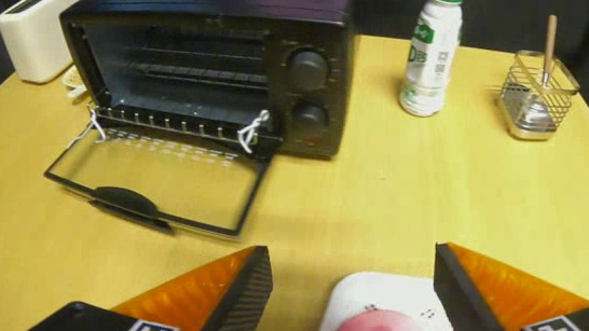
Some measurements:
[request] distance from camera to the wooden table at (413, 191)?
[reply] 37.5 centimeters
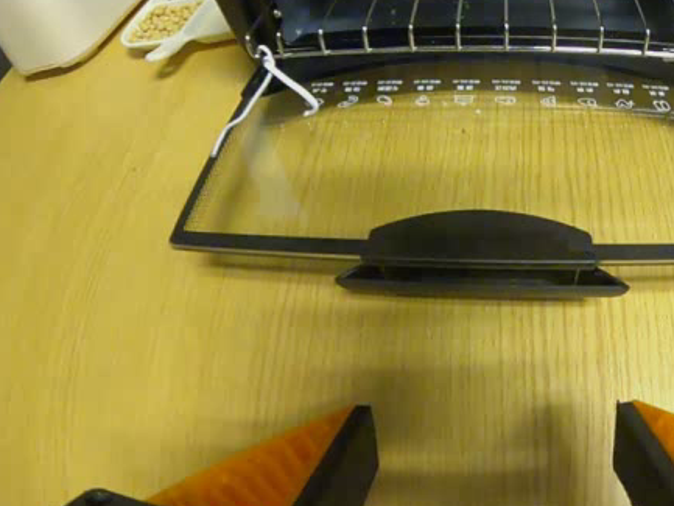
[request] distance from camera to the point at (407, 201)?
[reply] 25.4 centimeters
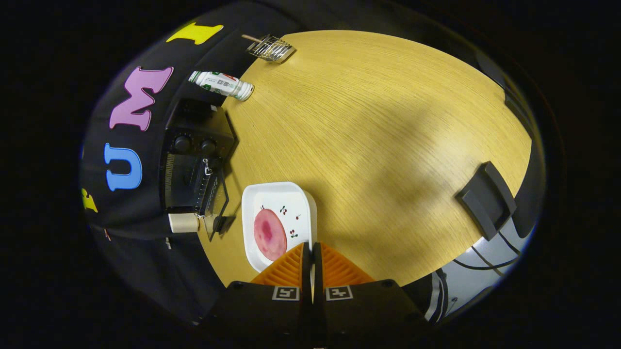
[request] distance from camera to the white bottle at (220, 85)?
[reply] 27.9 centimeters
